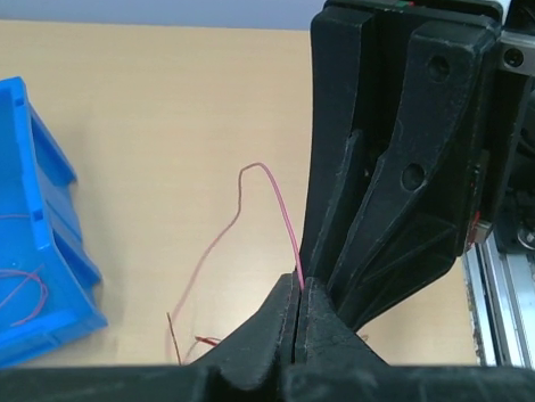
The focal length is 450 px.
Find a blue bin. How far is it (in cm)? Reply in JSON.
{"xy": [13, 174], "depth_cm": 48.0}
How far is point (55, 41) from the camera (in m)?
0.61
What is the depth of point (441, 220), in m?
0.17
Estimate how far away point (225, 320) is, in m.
0.42
